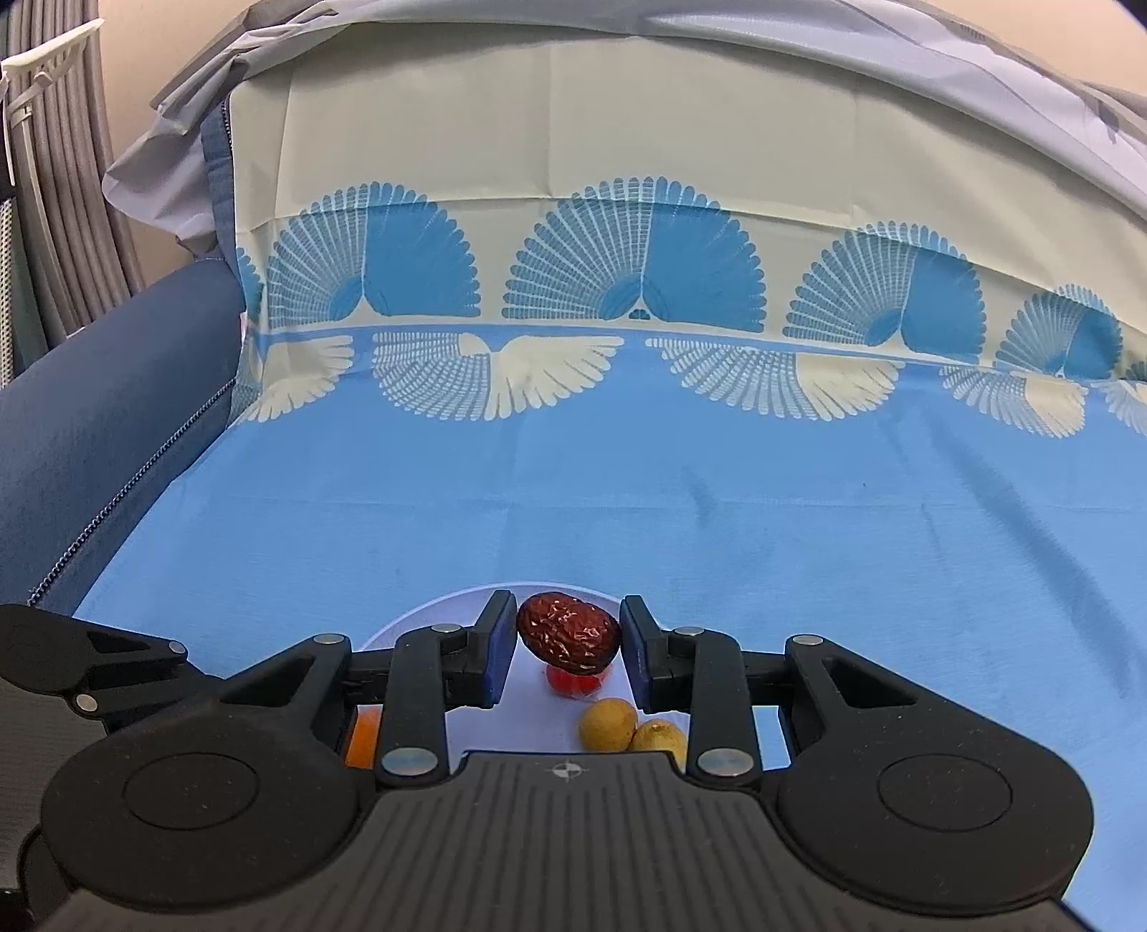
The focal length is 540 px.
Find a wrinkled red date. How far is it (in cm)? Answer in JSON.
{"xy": [567, 632], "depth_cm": 12.6}
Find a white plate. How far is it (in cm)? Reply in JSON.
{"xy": [531, 716], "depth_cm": 25.6}
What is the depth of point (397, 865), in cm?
4.0
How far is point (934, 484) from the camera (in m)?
0.36
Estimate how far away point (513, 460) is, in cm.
42.6
